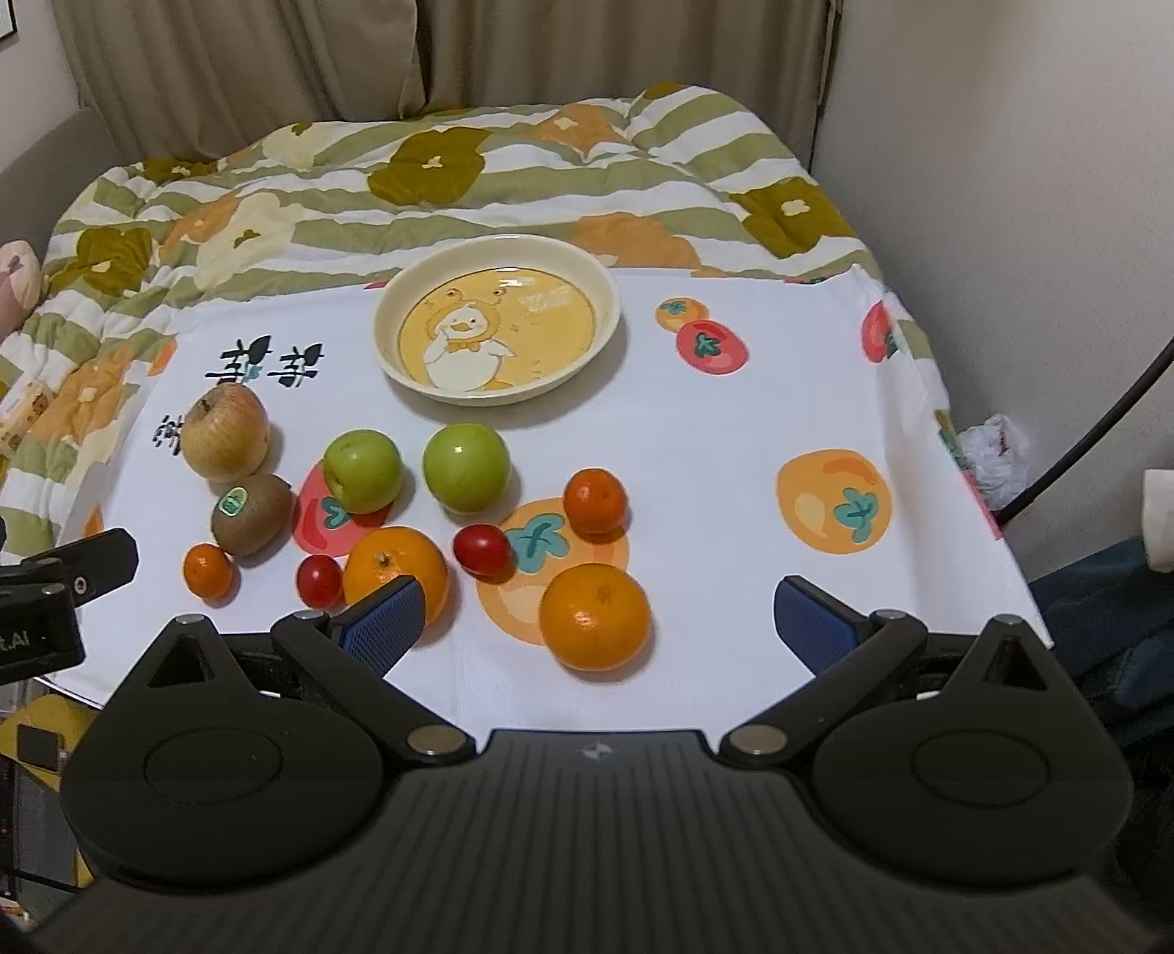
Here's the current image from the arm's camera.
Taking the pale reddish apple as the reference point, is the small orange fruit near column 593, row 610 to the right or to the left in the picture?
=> Right
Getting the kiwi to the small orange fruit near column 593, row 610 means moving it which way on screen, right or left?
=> Right
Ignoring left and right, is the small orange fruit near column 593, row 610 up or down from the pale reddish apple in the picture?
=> Down
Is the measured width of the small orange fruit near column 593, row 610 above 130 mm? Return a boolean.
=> False
